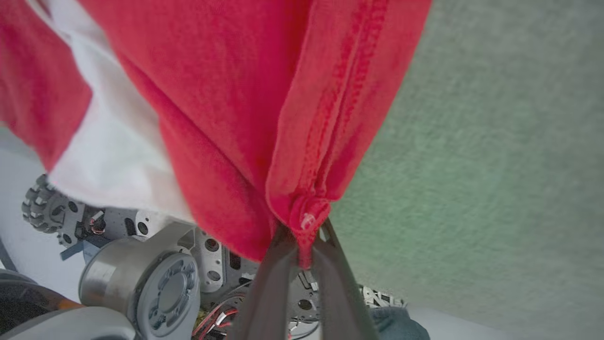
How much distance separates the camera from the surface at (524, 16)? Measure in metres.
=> 0.067 metres
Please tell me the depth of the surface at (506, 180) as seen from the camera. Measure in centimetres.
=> 9.5 centimetres
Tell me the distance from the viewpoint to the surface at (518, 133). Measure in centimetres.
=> 8.6 centimetres
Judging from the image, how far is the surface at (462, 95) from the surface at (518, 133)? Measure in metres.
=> 0.027 metres
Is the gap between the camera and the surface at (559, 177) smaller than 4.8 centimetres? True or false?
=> False
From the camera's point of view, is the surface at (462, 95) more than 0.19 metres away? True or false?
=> False
